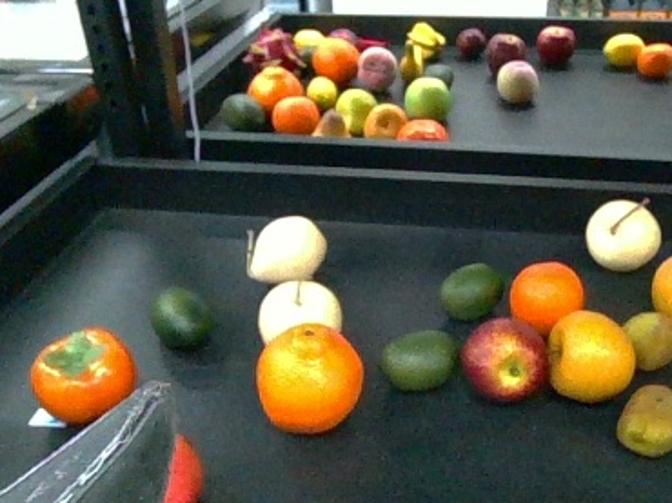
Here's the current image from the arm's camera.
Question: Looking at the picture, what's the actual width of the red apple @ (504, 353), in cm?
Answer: 8.0

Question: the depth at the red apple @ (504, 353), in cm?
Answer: 66.7

